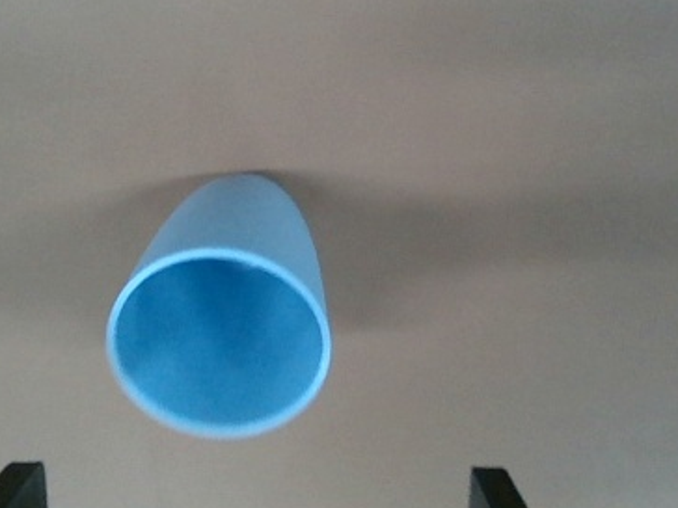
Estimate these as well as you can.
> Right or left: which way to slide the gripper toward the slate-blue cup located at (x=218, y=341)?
left
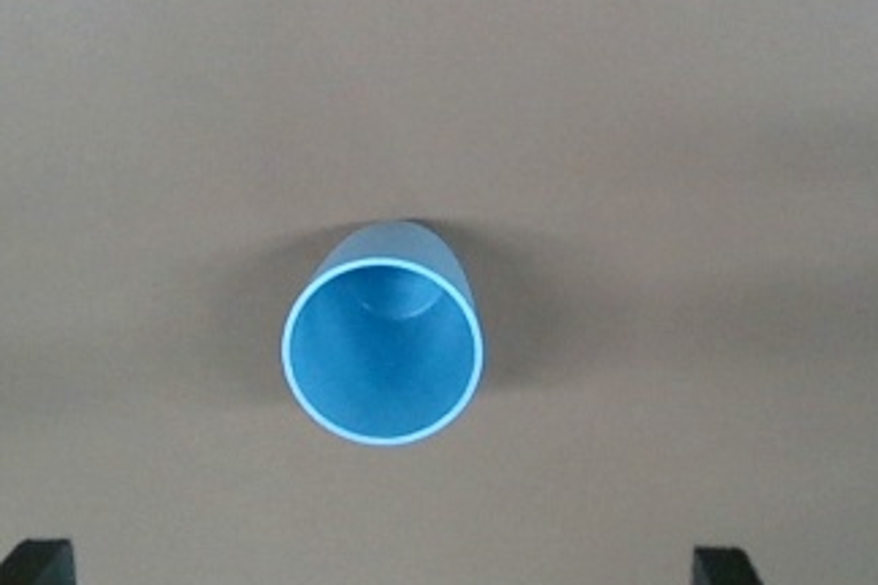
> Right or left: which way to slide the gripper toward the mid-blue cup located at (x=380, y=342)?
left
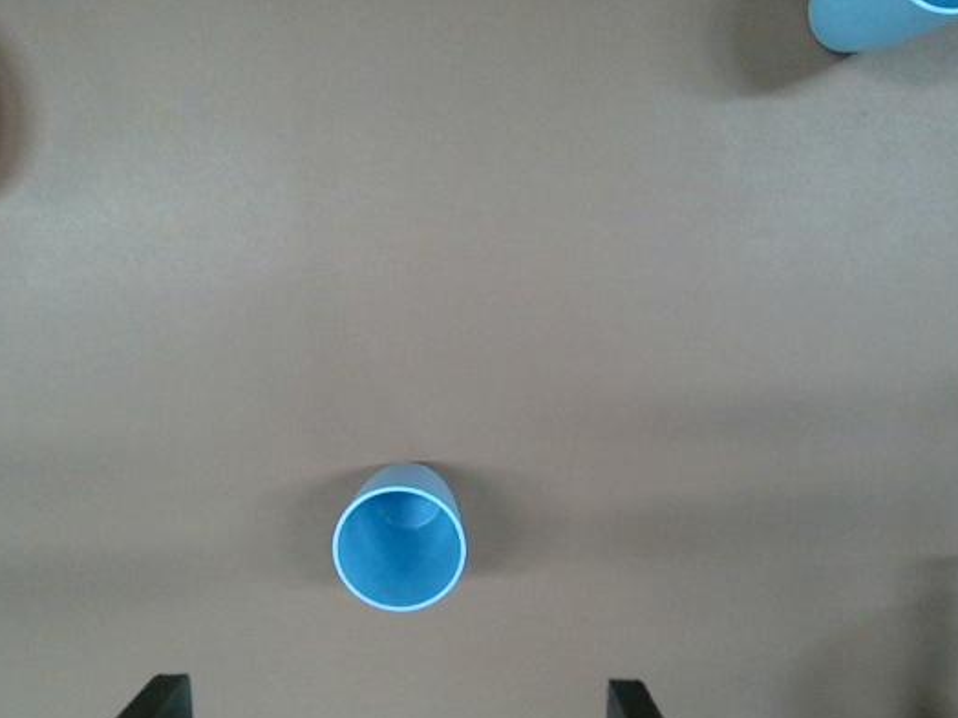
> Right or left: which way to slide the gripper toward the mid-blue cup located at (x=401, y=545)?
left
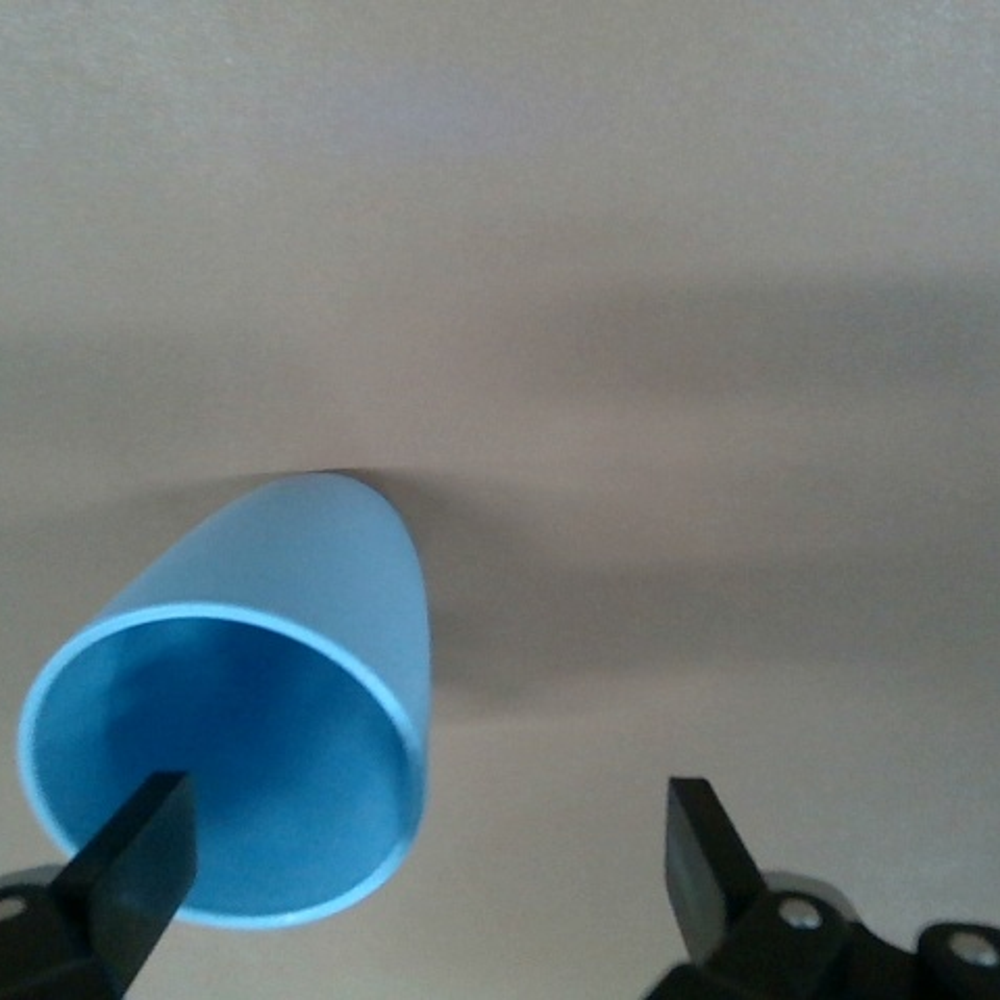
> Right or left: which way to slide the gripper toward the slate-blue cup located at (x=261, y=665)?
left
